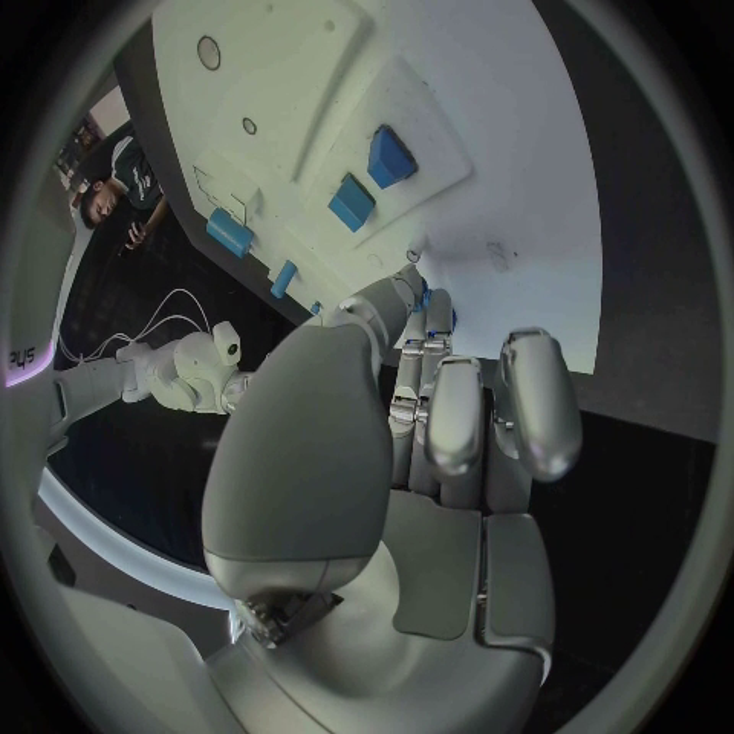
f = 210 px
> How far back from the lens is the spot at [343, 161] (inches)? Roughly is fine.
4 in, roughly.
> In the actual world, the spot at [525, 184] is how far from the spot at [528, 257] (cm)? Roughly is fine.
It comes to 4 cm.
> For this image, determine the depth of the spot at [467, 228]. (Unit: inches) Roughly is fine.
Close to 4 in.
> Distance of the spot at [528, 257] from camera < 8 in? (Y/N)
Y
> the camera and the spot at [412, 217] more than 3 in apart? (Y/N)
Y
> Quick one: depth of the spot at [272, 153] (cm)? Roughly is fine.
Somewhere near 11 cm.
